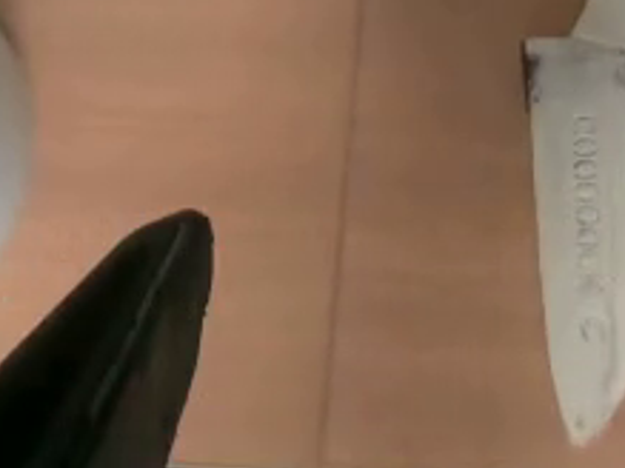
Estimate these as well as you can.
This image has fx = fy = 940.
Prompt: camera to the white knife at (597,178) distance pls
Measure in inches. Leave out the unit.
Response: 13.5

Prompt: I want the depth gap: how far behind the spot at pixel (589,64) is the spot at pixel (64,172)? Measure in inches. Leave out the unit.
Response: 2.7

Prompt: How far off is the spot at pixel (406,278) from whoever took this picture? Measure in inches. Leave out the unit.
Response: 14.5

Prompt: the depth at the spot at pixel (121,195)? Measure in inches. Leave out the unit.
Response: 16.2

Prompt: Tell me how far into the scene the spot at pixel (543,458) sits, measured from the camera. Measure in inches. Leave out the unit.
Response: 13.2

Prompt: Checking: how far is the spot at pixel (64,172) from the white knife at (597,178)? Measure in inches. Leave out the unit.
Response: 8.8

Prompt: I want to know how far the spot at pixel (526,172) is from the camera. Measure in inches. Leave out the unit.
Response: 14.4

